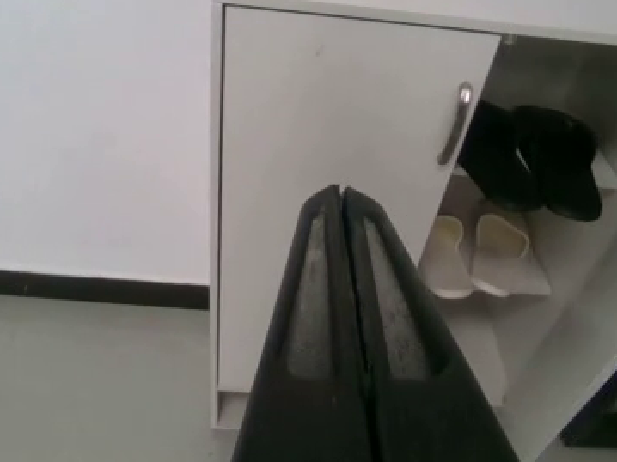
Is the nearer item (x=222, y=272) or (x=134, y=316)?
(x=222, y=272)

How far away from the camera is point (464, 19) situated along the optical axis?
490 mm

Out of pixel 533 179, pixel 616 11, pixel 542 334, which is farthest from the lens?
pixel 542 334

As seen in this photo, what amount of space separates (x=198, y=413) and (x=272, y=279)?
453mm

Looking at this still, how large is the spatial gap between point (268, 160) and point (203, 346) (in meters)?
0.650

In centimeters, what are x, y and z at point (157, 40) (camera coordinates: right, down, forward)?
(-21.3, -26.9, 79.1)

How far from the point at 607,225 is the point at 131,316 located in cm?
87.5

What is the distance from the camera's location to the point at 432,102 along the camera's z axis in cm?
54.6

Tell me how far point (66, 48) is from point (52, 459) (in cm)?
66.5

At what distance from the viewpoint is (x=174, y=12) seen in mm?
766

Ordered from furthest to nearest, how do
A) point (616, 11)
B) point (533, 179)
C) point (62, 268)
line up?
point (62, 268) > point (533, 179) > point (616, 11)

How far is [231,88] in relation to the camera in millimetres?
521

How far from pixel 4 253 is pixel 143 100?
18.35 inches

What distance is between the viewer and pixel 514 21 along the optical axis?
1.624 ft

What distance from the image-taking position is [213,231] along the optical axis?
25.30 inches

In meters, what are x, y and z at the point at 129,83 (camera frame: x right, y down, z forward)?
(-0.266, -0.220, 0.835)

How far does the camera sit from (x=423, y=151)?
587 millimetres

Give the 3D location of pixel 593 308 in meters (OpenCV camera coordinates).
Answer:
(0.388, 0.105, 0.778)

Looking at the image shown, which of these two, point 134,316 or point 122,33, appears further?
point 134,316

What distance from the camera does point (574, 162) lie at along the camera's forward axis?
0.716 metres

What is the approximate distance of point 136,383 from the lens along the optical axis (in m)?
1.057

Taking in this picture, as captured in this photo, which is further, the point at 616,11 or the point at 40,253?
the point at 40,253

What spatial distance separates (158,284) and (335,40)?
2.513 feet
